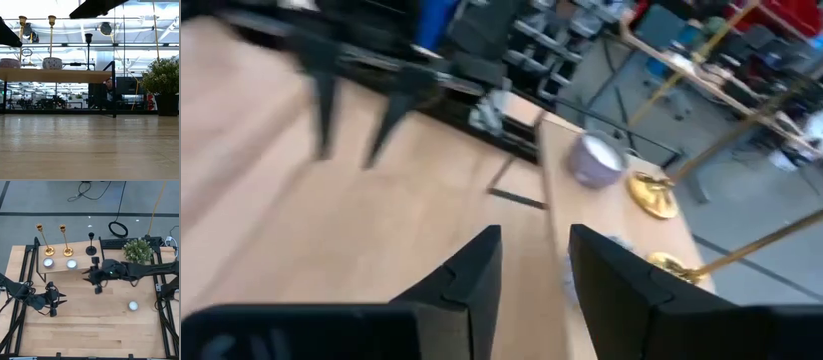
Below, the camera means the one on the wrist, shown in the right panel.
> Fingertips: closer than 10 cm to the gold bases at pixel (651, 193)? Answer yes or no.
No
